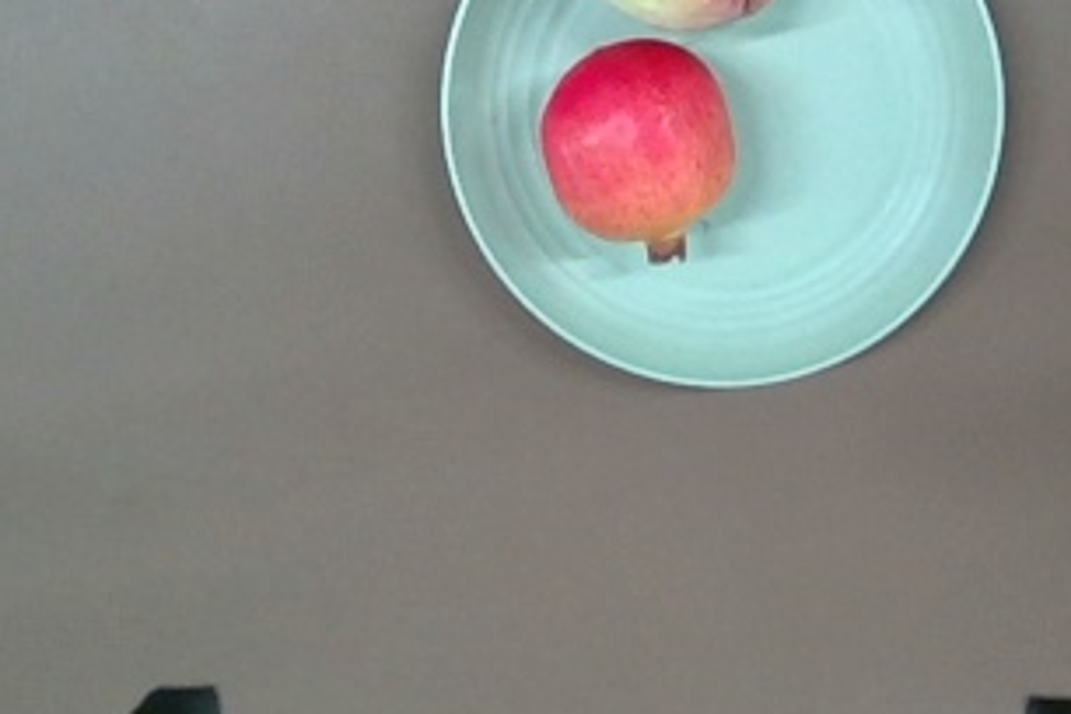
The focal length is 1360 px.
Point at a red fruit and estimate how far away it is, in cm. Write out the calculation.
Position in the image: (635, 124)
Endpoints: (594, 231), (685, 49)
Span in pixels = sqrt((685 - 594)^2 + (231 - 49)^2) = 203 px
Actual span: about 7.5 cm
Depth = focal length * actual span / span in pixels = 1360 * 7.5 / 203 = 50.2 cm
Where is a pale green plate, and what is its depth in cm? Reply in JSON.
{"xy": [862, 78], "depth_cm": 56.2}
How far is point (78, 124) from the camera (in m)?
0.574
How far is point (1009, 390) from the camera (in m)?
0.580
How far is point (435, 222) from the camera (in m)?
0.577
